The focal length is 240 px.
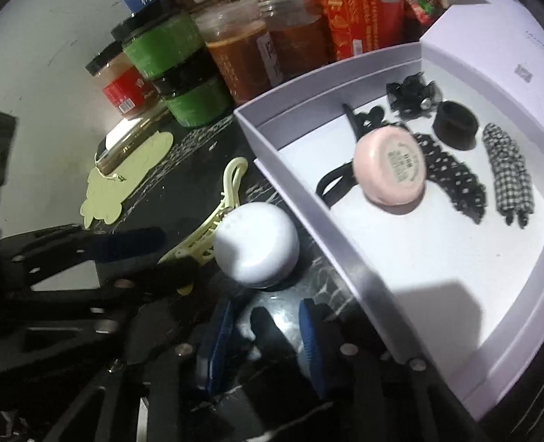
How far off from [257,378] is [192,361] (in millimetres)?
80

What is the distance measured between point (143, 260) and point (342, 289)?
0.17 meters

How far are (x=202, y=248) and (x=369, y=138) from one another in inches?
5.44

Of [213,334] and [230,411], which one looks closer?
[213,334]

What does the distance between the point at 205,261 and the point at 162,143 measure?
0.583 feet

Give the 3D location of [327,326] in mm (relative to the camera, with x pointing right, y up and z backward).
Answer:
(22, -41, -84)

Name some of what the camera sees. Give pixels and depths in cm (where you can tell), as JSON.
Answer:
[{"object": "open lilac box", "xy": [306, 196], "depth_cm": 11.7}, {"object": "pink round case", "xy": [389, 170], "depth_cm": 12.5}, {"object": "clip", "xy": [209, 230]}, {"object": "white round case", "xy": [256, 245], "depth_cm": 12.4}]

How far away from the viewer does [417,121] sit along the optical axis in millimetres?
179

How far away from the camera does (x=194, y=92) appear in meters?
0.21

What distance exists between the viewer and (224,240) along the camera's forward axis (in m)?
0.13

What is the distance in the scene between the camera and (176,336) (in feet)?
0.49

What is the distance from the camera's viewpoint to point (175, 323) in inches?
6.11

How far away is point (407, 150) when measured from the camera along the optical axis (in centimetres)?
12.7

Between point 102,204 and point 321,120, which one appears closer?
point 321,120

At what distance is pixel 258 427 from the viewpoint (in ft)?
0.35

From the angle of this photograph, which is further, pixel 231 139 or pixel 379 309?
pixel 231 139

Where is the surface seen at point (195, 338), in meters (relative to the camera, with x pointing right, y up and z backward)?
(-0.030, -0.045, -0.080)

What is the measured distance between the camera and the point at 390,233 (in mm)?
144
